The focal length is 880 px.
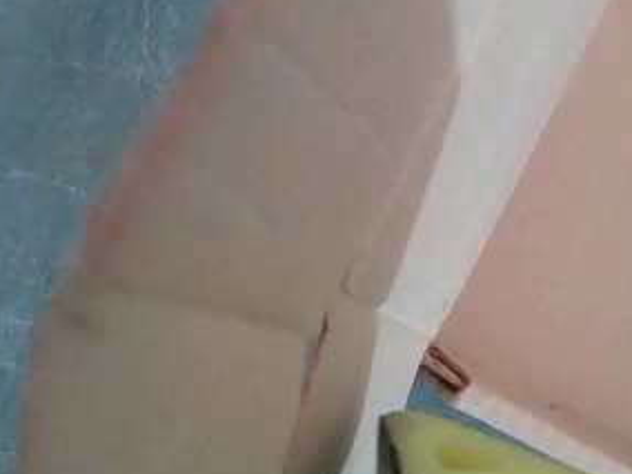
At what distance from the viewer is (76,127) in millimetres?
196

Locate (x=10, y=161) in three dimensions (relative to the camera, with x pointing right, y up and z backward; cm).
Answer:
(-6.9, 1.7, -19.5)

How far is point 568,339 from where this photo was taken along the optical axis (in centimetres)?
21.3

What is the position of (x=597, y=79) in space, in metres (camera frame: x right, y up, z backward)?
(0.068, 0.038, -0.211)

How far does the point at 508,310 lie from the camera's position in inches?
8.28

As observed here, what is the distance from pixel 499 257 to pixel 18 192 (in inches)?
4.41

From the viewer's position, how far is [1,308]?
0.642ft

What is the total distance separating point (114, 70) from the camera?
0.20 m

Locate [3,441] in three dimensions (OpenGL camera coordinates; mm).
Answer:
(-69, -45, -197)

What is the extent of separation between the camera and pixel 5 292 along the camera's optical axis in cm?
19.6

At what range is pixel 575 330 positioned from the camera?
21.3 centimetres

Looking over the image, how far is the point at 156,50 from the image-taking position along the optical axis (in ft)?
0.65

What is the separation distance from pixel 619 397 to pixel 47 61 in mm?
155

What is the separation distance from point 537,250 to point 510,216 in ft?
0.03

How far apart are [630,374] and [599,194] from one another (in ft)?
0.14

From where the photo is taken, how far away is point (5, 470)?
7.74 inches
